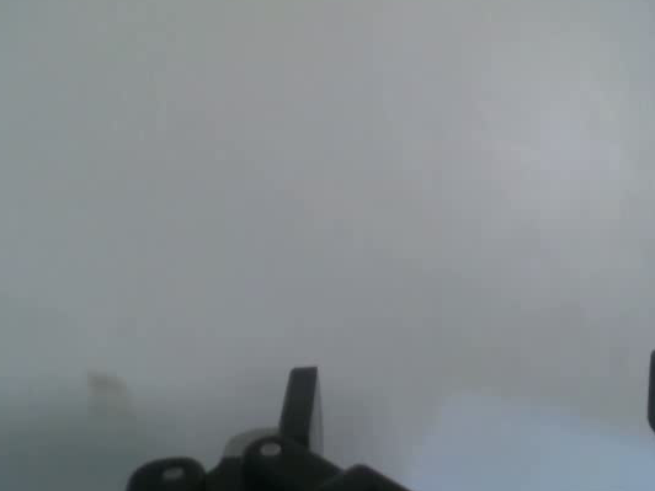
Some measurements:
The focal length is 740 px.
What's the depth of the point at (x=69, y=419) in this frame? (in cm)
34.1cm
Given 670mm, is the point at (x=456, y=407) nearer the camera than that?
Yes
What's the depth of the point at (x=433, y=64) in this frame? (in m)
0.355m
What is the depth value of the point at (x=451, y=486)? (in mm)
348mm
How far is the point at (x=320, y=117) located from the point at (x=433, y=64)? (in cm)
6.0cm
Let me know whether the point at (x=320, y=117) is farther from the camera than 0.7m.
No
